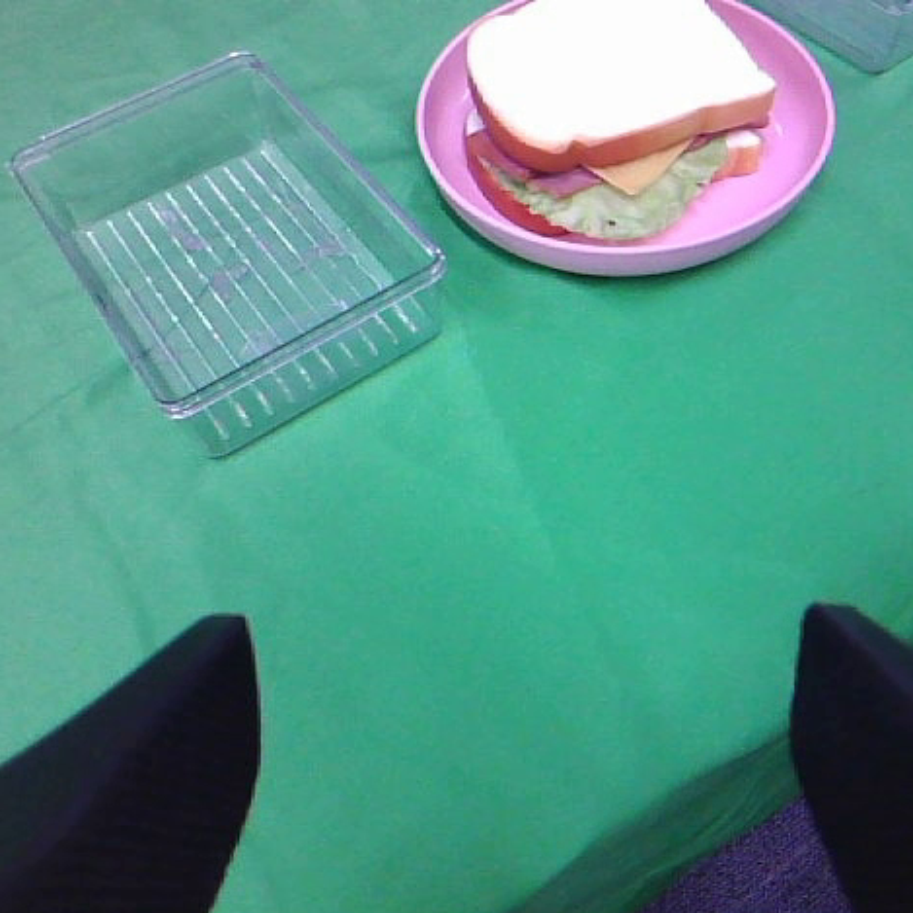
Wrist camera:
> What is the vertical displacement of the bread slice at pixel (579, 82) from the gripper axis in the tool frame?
up 0.062 metres
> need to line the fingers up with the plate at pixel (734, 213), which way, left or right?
right
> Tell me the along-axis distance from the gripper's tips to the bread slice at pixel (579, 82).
about 0.393 metres
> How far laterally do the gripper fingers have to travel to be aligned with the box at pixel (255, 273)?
left 0.127 metres
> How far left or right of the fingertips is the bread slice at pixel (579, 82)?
right 0.033 metres
